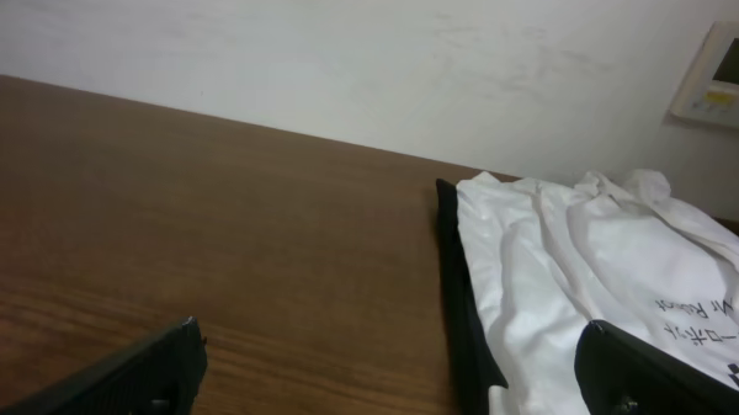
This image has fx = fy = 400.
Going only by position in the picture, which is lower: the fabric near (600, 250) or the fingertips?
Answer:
the fingertips
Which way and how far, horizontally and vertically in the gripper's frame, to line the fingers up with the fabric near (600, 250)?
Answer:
0.206 metres to the right, 0.145 metres down
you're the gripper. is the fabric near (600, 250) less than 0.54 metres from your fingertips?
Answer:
yes
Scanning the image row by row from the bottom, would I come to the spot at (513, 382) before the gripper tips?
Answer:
yes
